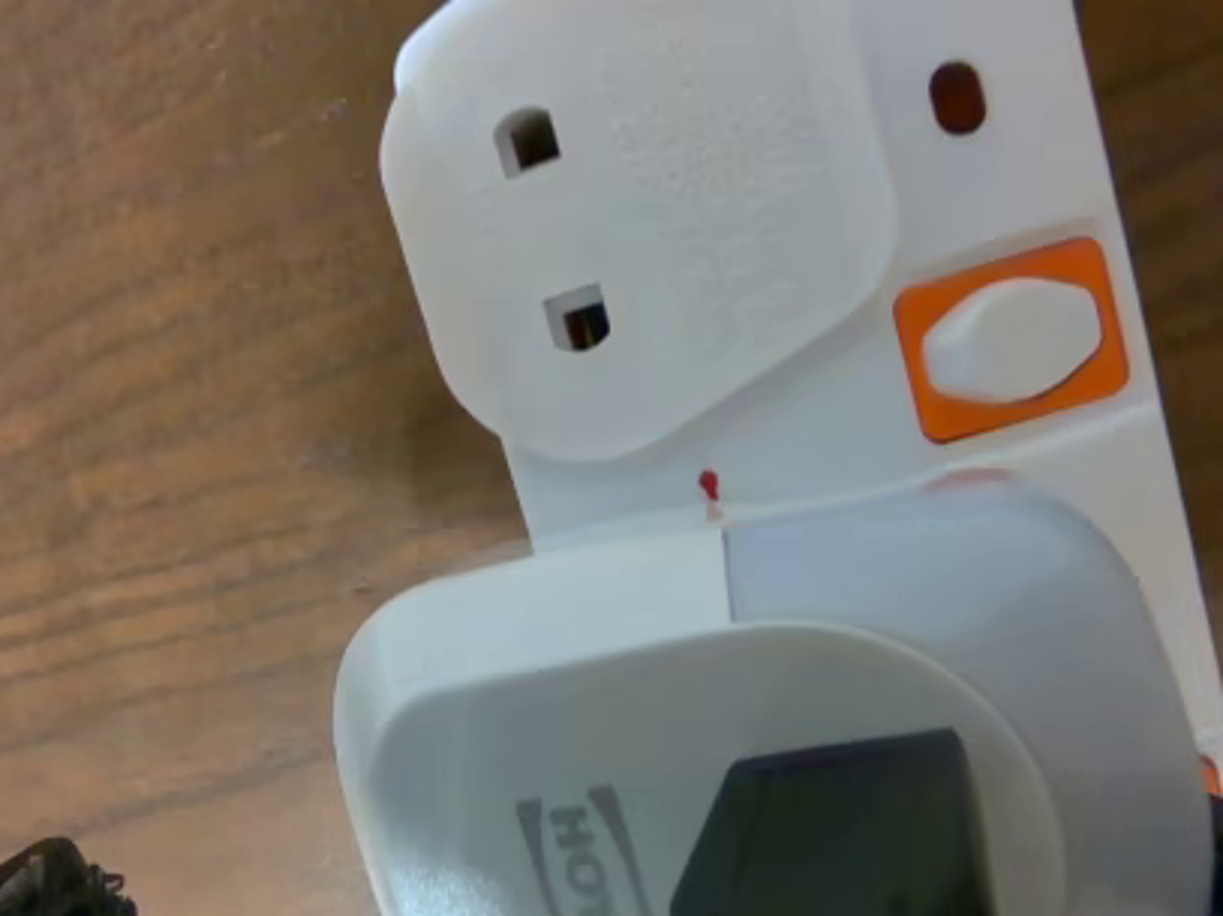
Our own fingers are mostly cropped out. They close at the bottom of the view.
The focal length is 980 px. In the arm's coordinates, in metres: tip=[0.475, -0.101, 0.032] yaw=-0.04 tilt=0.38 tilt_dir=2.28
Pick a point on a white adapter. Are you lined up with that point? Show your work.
White adapter: at (758, 226)
Going straight down, the gripper lands at: (550, 892)
Offset right in the image: about 0.016 m
Offset up in the image: about 0.064 m
Image right, in the arm's axes = (cos(yaw), sin(yaw)) = (cos(-0.04), sin(-0.04)) = (0.999, -0.040)
Image up, in the arm's axes = (-sin(yaw), cos(yaw)) = (0.040, 0.999)
Move = offset right * image right + offset up * image up = 0.016 * (0.999, -0.040) + 0.064 * (0.040, 0.999) = (0.019, 0.063) m
Target = tip + move = (0.475, -0.101) + (0.019, 0.063) = (0.494, -0.038) m
Distance to move = sqrt(0.019^2 + 0.063^2) = 0.066 m
Lined up (within 0.02 m)? 0.066 >= 0.02, so no
